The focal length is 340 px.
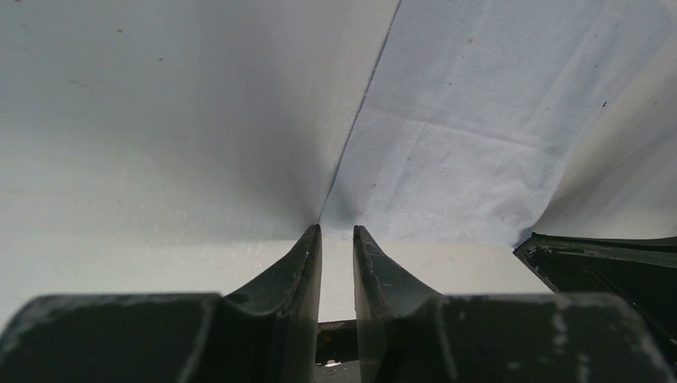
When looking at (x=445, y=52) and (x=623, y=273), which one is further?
(x=623, y=273)

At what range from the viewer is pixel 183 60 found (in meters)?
0.097

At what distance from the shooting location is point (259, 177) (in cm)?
12.8

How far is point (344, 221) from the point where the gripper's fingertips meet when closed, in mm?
9

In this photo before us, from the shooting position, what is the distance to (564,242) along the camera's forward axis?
0.646 feet

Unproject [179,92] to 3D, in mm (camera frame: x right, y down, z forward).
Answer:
(-48, -30, 101)

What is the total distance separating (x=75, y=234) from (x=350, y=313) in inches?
5.50

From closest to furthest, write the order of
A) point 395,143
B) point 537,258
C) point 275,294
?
point 275,294, point 395,143, point 537,258

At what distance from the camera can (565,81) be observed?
154 millimetres

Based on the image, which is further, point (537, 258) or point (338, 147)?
point (537, 258)

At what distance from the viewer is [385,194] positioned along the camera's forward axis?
155mm

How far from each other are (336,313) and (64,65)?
0.163 m

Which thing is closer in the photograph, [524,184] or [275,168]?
[275,168]

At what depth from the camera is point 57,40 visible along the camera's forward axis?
85 mm

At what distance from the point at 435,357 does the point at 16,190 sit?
0.127m

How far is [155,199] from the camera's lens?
11.8 cm

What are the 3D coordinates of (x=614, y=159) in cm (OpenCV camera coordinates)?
(16.5, -2.0, 20.4)

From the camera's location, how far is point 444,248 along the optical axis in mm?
195

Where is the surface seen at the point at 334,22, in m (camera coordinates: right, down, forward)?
(-0.002, -0.053, 0.106)

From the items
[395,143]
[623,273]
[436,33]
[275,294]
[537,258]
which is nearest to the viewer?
[275,294]

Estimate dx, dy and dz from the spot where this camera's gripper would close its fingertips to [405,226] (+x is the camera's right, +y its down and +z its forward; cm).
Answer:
(3.4, -0.1, 2.3)

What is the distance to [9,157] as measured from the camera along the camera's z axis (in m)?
0.096

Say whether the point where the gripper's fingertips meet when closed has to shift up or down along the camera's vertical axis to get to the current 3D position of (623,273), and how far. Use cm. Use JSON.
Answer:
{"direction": "down", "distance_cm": 2.4}

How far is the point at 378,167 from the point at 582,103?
0.110m

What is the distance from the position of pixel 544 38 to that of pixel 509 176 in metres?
0.068

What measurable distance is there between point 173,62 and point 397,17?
0.070m

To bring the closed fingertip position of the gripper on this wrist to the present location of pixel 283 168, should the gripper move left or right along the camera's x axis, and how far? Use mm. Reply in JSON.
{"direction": "left", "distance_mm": 20}
